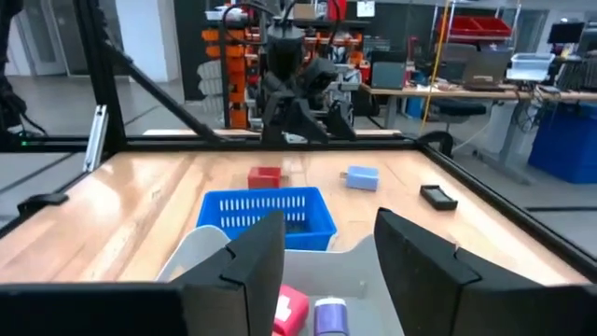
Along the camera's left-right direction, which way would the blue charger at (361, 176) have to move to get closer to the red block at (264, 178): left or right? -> Left
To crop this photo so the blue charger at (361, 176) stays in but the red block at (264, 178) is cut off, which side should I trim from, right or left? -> Left
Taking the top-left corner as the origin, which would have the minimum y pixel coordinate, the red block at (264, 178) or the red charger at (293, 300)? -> The red block
